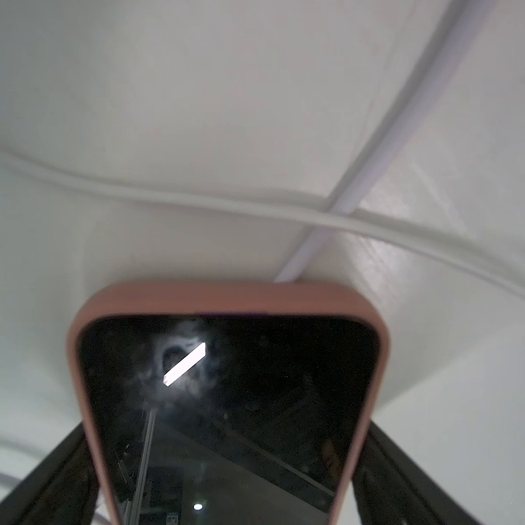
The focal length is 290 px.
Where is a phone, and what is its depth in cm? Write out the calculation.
Location: (227, 378)
Edge pixels: (79, 403), (373, 403)
Apparent size = 373 − 79 = 294 px
Actual size ≈ 7.2 cm
Depth = focal length × actual size / apparent size = 290 × 7.2 / 294 = 7.1 cm
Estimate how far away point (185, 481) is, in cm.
8.4
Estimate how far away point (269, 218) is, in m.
0.07
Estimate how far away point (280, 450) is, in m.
0.08
